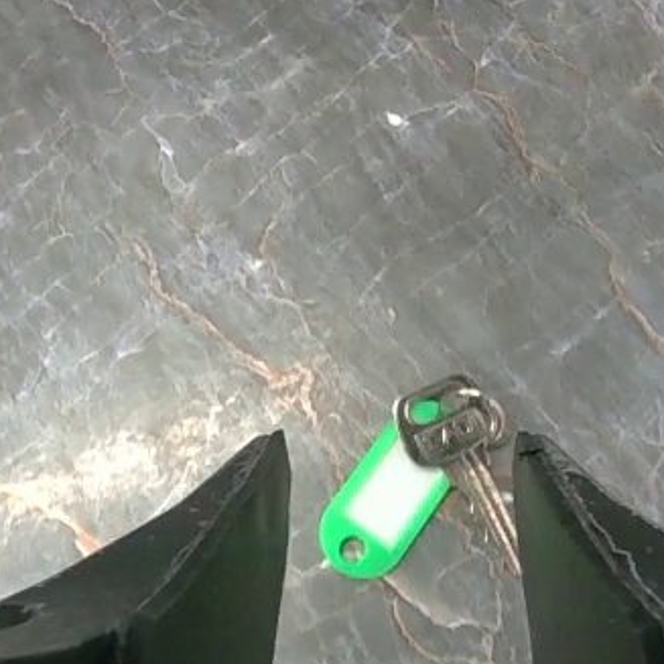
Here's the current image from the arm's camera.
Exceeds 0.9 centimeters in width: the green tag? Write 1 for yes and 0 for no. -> 1
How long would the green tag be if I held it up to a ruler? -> 3.2 centimeters
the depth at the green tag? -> 21.8 centimeters
